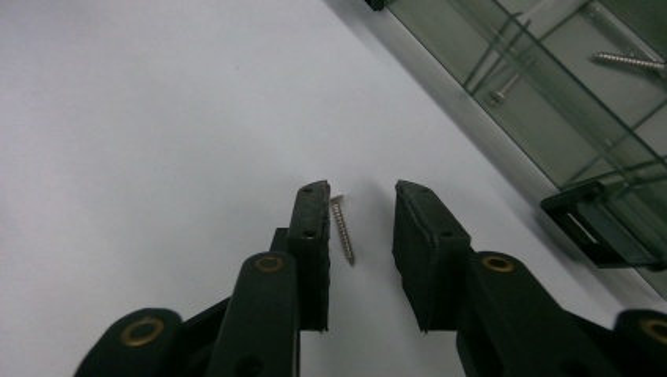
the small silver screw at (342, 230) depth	4.6 in
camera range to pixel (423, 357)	4.3 in
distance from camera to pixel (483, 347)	2.5 in
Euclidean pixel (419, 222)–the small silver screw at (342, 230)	1.7 in
